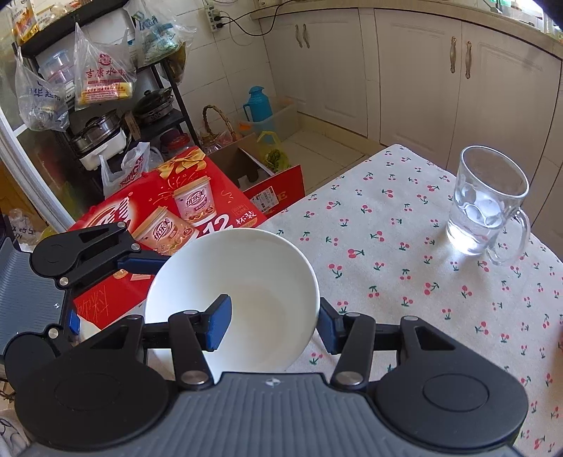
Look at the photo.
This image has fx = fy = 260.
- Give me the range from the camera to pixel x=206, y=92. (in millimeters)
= 1363
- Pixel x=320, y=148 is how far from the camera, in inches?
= 56.1
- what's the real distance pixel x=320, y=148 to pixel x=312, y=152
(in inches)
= 2.2
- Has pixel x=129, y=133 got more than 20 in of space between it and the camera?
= yep
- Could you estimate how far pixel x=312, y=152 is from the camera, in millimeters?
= 1418
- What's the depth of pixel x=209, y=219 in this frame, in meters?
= 0.384
